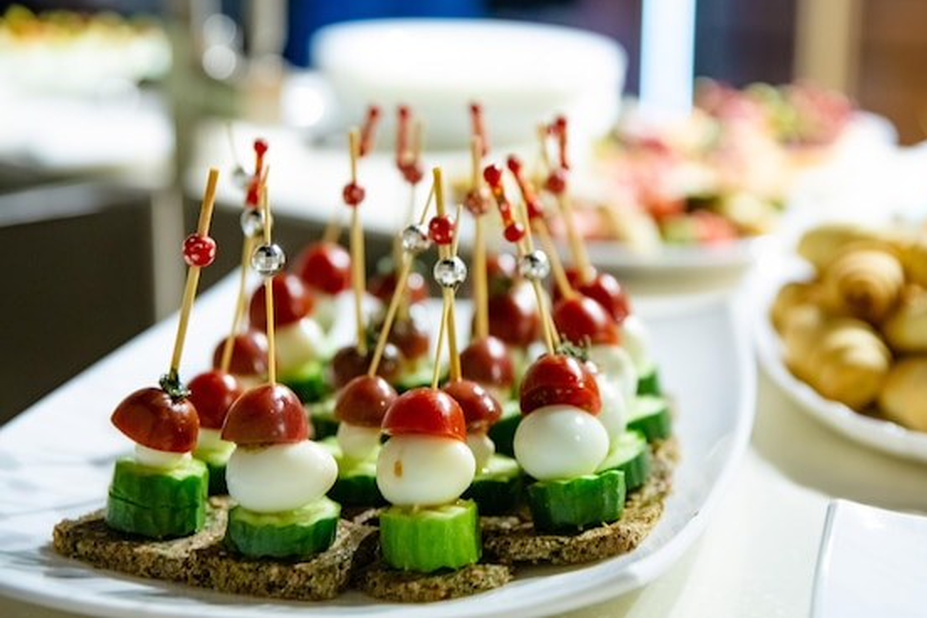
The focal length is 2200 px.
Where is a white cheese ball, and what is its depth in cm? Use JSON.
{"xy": [279, 476], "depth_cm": 59.4}
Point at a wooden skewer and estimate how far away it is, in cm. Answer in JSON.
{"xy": [193, 272], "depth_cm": 60.5}
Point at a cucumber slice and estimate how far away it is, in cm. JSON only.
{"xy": [282, 531], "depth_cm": 59.1}
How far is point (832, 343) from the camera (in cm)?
74.6
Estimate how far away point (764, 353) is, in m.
0.781
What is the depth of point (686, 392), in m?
0.756
